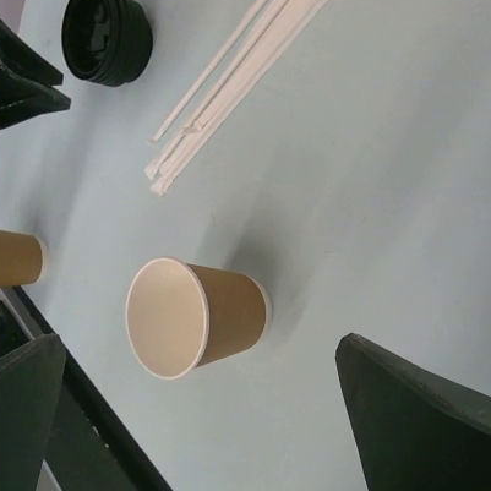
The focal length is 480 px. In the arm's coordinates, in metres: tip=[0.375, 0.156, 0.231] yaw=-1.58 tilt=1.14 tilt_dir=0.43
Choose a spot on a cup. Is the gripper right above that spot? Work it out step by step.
Cup: pixel (223, 322)
Spot straight below the gripper: (431, 331)
Offset right in the picture: about -0.116 m
Offset up in the picture: about 0.008 m
Picture right, in the arm's axes = (cos(yaw), sin(yaw)) = (cos(-1.58), sin(-1.58)) = (-0.009, -1.000)
Picture up, in the arm's axes = (-sin(yaw), cos(yaw)) = (1.000, -0.009)
Move = offset right * picture right + offset up * picture up = -0.116 * (-0.009, -1.000) + 0.008 * (1.000, -0.009) = (0.009, 0.116) m
New position = tip + move = (0.375, 0.156) + (0.009, 0.116) = (0.384, 0.272) m
Distance to move = sqrt(0.009^2 + 0.116^2) = 0.116 m
Lined up (within 0.02 m)? 0.116 >= 0.02, so no
